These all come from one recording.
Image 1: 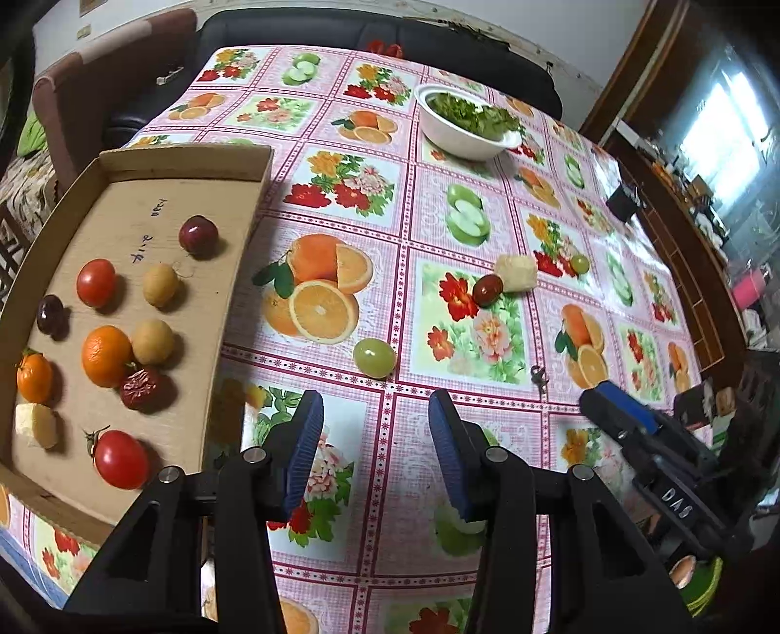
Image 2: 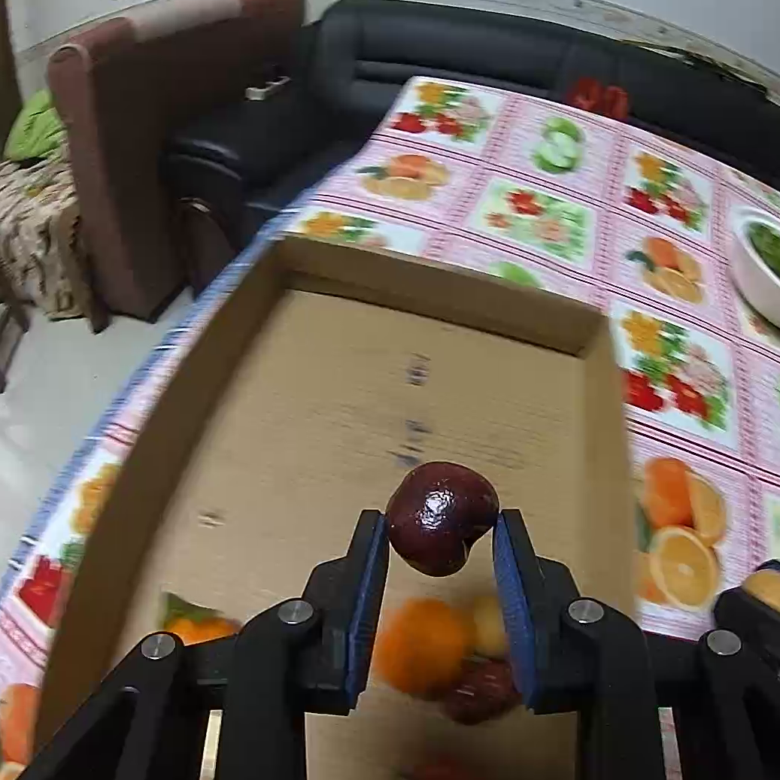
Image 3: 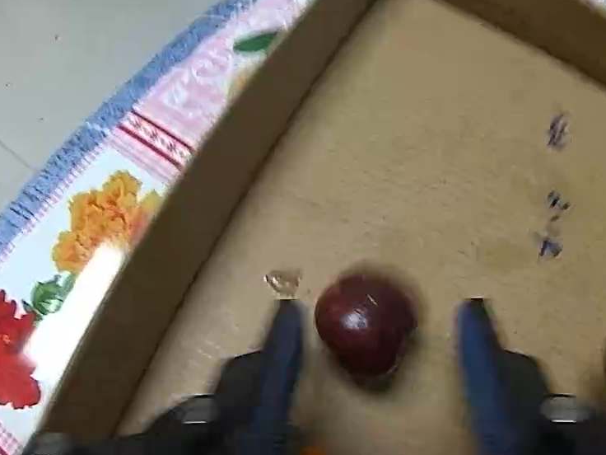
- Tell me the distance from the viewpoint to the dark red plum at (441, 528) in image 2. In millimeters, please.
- From the look of it, the dark red plum at (441, 528) in image 2 is 109 mm from the camera.
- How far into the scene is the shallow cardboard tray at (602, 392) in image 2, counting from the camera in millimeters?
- Relative to the camera, the shallow cardboard tray at (602, 392) in image 2 sits at a depth of 236 mm.
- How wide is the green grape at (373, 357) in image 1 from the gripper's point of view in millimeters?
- From the image, the width of the green grape at (373, 357) in image 1 is estimated at 26 mm.
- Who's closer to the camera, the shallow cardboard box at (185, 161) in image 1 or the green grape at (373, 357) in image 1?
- For the shallow cardboard box at (185, 161) in image 1 versus the green grape at (373, 357) in image 1, closer to the camera is the green grape.
